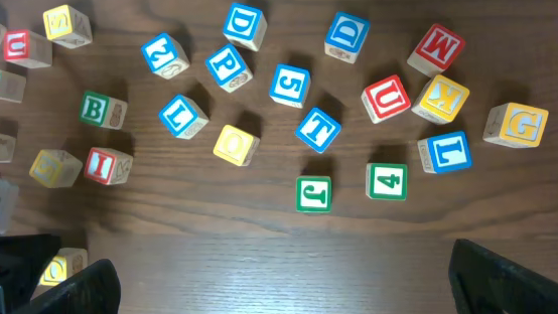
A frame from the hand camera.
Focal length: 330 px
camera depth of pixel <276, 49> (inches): 13
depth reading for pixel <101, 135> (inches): 14
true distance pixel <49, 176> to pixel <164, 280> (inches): 6
